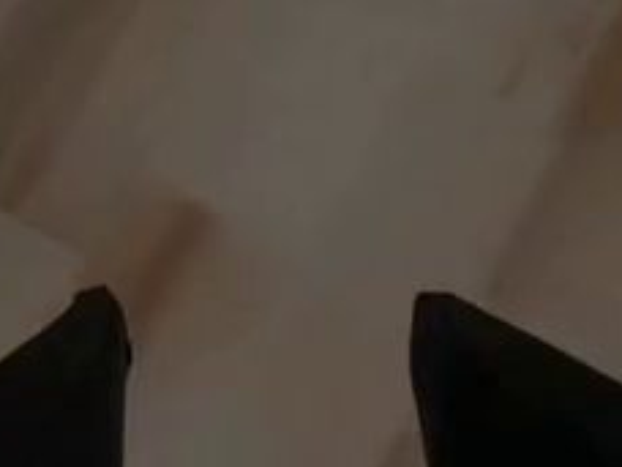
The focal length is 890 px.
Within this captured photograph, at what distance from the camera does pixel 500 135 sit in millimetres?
240

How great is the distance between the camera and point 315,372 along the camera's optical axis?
0.748ft

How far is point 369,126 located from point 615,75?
0.235 feet

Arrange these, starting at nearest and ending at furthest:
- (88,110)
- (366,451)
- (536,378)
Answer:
(536,378), (88,110), (366,451)

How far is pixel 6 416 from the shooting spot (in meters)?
0.070

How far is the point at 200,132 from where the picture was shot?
21.7 centimetres

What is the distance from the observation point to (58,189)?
20.8 centimetres

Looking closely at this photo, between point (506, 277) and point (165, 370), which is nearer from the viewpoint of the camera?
point (165, 370)

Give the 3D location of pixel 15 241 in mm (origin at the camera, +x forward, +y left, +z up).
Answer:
(205, 71, -2)

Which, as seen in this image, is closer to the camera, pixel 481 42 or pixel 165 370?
pixel 165 370

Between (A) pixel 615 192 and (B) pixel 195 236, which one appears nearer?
(B) pixel 195 236

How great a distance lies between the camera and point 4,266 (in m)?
0.205

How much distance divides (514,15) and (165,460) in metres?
0.147

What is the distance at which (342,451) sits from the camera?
0.231 metres

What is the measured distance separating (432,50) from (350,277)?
0.206 feet

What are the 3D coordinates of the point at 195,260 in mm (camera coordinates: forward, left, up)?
(218, 29, -7)

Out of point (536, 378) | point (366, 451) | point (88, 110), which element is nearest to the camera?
point (536, 378)

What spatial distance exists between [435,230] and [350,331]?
0.113ft

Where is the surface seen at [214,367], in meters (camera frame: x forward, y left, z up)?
(0.220, 0.025, -0.033)

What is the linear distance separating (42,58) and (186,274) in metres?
0.063

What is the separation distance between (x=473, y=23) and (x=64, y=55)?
4.21 inches

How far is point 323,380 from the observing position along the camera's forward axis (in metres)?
0.229

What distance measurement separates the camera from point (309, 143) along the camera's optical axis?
0.739 feet
